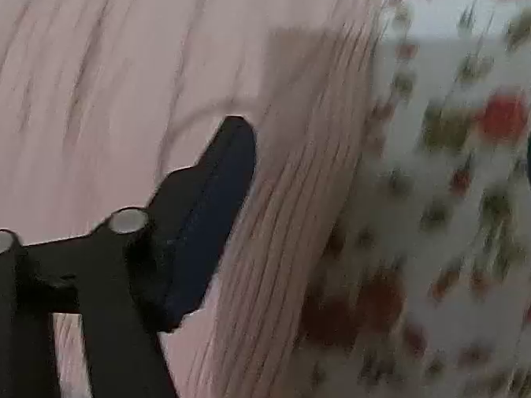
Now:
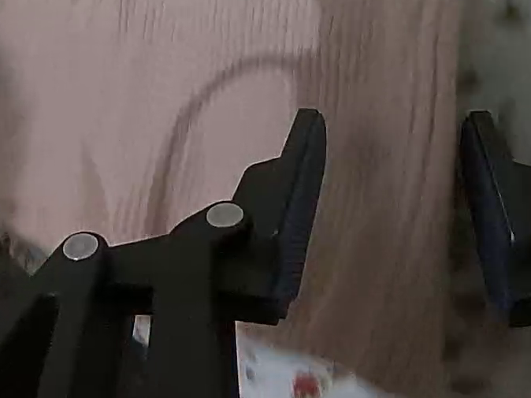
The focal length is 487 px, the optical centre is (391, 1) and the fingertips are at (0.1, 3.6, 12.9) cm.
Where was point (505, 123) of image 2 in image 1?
[396, 276]
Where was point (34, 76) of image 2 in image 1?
out of view
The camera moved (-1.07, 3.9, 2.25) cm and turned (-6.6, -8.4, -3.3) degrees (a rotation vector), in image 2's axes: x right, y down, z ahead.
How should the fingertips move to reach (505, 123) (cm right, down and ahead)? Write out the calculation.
Match in image 1: (396, 276)
Lens distortion: too large to triangulate
Depth by eye ≈ 11.5 cm
Right of the camera ≈ 2.8 cm
Down from the camera ≈ 3.0 cm
From the fingertips = (right, down, depth) - fingertips = (2.8, 3.0, 11.5) - (0.1, 3.6, 12.9) = (2.7, -0.6, -1.4) cm
Between the fingers? maybe
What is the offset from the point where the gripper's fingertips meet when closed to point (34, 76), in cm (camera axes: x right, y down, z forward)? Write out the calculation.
Match in image 1: out of view, so can't triangulate
Depth by eye ≈ 18.2 cm
Right of the camera ≈ -16.9 cm
Down from the camera ≈ 3.5 cm
From the fingertips = (right, down, depth) - fingertips = (-16.9, 3.5, 18.2) - (0.1, 3.6, 12.9) = (-17.0, -0.1, 5.3) cm
Between the fingers? no
